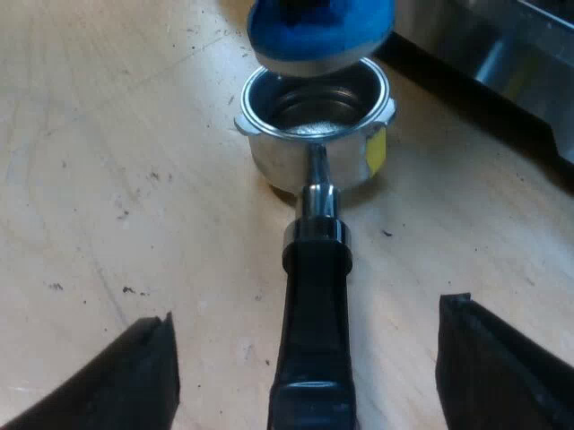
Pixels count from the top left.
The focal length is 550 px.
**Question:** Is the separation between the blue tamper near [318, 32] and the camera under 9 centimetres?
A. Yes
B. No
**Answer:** B

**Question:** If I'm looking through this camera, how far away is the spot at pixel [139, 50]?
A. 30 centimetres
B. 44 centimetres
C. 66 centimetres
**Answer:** A

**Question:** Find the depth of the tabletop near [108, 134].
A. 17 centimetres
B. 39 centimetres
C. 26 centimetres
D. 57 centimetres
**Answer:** C

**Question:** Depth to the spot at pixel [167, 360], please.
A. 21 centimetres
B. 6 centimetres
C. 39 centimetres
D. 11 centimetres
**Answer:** D

